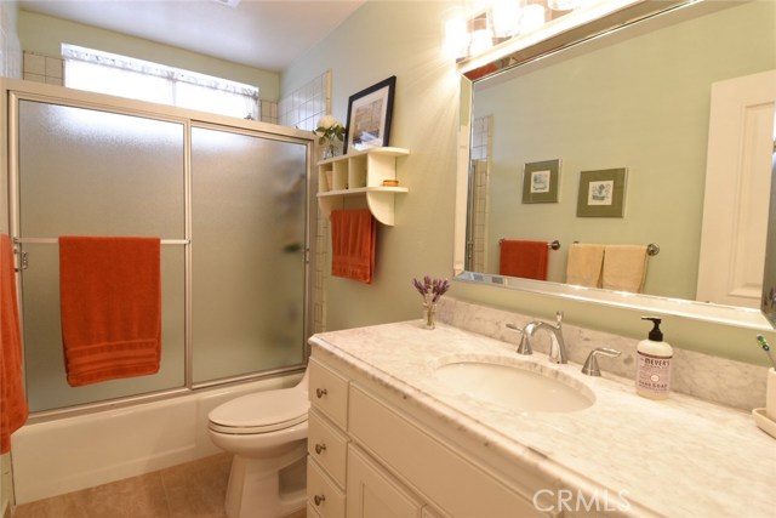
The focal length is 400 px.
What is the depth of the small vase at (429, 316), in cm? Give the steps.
Opposite edges: (429, 303), (429, 329)
Actual size ≈ 9.3 cm
Apparent size = 329 - 303 = 26 px
Depth = focal length × actual size / apparent size = 400 × 9.3 / 26 = 143.1 cm
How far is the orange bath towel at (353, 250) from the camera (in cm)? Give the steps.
Opposite edges: (356, 208), (356, 281)
Actual size ≈ 36.1 cm
Apparent size = 281 - 208 = 73 px
Depth = focal length × actual size / apparent size = 400 × 36.1 / 73 = 197.8 cm
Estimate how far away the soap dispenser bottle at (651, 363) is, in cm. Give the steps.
Opposite edges: (656, 316), (653, 399)
Actual size ≈ 17.4 cm
Apparent size = √((656 - 653)² + (399 - 316)²) = 83 px
Depth = focal length × actual size / apparent size = 400 × 17.4 / 83 = 83.9 cm
